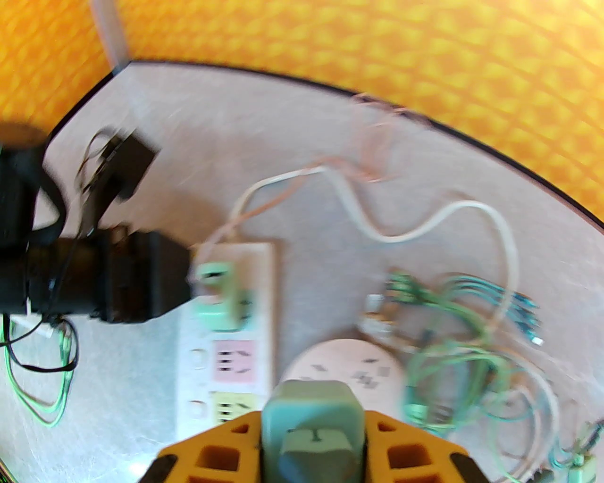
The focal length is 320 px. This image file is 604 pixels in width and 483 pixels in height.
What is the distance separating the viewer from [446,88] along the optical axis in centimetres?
34.5

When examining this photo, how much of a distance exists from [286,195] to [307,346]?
15.8 cm

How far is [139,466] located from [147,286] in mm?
184

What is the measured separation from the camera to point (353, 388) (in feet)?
0.742

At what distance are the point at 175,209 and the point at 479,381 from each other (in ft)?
1.188

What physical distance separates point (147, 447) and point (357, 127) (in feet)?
1.426

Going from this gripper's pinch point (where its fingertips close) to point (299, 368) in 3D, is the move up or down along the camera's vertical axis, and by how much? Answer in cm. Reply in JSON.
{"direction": "down", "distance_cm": 3.7}

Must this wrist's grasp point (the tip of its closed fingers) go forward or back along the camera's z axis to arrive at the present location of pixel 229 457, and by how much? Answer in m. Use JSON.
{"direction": "back", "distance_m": 0.025}

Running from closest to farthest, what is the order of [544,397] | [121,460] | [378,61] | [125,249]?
[125,249] < [121,460] < [544,397] < [378,61]

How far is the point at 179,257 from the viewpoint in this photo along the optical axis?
8.56 inches

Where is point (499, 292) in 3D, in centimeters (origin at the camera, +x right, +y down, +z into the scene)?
(21.1, 3.8, 28.8)

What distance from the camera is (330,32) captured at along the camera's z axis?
1.134 ft

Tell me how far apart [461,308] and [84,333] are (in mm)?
389

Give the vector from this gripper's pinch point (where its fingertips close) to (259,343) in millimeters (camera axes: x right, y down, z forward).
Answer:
(-36, 19, 151)

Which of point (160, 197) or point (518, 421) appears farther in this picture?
point (160, 197)

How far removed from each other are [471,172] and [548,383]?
11.01 inches

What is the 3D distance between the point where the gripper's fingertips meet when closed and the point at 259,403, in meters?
0.149

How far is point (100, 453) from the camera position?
0.703ft

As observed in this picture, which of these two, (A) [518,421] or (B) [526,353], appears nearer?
(A) [518,421]

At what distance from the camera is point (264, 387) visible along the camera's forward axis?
22.7 centimetres

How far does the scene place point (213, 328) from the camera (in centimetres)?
23.5

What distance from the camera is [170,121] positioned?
38.7 centimetres

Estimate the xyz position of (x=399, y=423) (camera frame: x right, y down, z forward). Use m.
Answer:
(0.028, 0.047, 0.077)

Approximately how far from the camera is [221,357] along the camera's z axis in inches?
9.28

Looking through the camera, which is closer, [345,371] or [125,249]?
[125,249]

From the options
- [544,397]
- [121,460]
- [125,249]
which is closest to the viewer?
[125,249]

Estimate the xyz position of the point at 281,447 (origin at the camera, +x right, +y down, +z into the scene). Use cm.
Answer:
(-0.5, 4.7, 6.7)
